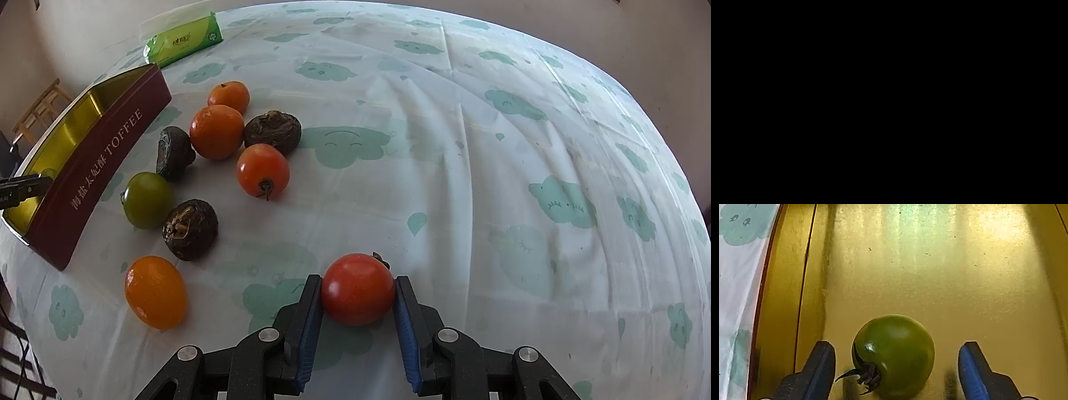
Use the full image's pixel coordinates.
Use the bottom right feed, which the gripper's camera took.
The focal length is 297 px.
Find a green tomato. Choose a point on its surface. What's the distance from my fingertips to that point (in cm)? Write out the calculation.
Where the fingertips would meet: pixel (896, 349), depth ~ 13.1 cm
Green tomato: pixel (893, 363), depth ~ 11.6 cm
Forward = object depth - fingertip depth = 11.6 - 13.1 = -1.5 cm
Right of the fingertips ~ -0.1 cm
Down from the fingertips ~ 0.2 cm
Total distance = sqrt(forward**2 + right**2 + down**2) = sqrt((-1.5)**2 + (-0.1)**2 + 0.2**2) = 1.5 cm
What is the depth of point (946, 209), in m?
0.196
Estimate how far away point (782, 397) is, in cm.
8.1
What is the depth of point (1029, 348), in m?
0.147
